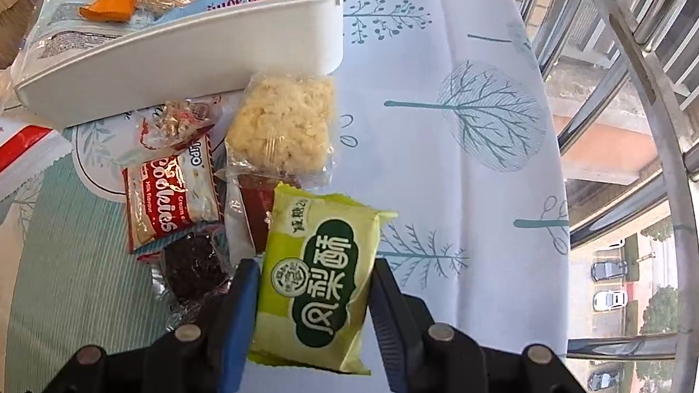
- Spin the picture a full turn in its own plane. Which side of the yellow-green pastry packet seen at (318, 291) is the dark wrapped snack on then, left or right?
- Left.
- If this photo were flipped horizontally, which side would the dark wrapped snack be on, right or left?
- Right.
- To slide the white bin seen at (200, 68) away from the centre of the photo, which side of it should I push, left or right?
- Right.
- If depth is the z coordinate along the optical axis, pointing away from the lens, is the depth of the dark wrapped snack lower than that of the yellow-green pastry packet seen at (318, 291)?
- No.
